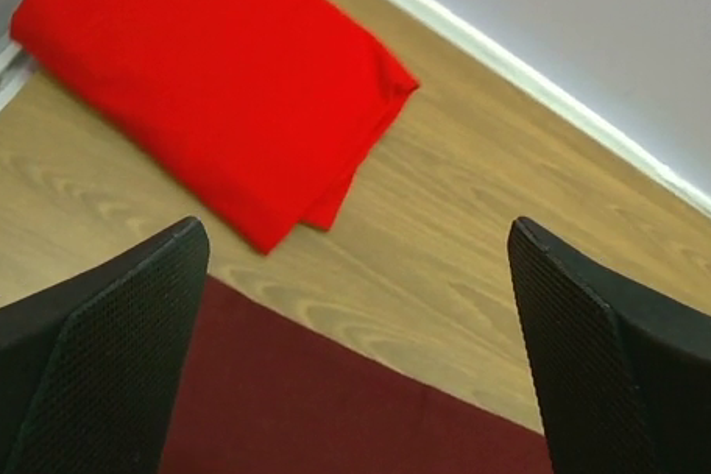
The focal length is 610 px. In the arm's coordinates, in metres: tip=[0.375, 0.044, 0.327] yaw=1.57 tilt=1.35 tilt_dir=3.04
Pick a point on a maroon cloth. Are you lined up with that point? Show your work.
Maroon cloth: at (293, 429)
Going straight down, the gripper lands at: (169, 367)
Error right in the picture ~ 0.088 m
Error up in the picture ~ -0.036 m
Picture right, in the arm's axes = (cos(yaw), sin(yaw)) = (cos(1.57), sin(1.57)) = (0.001, 1.000)
Picture up, in the arm's axes = (-sin(yaw), cos(yaw)) = (-1.000, 0.001)
Move = error right * picture right + error up * picture up = 0.088 * (0.001, 1.000) + (-0.036) * (-1.000, 0.001) = (0.036, 0.088) m
Target = tip + move = (0.375, 0.044) + (0.036, 0.088) = (0.411, 0.132) m
Distance to move = sqrt(0.036**2 + 0.088**2) = 0.095 m
Lined up (within 0.02 m)? 0.095 >= 0.02, so no
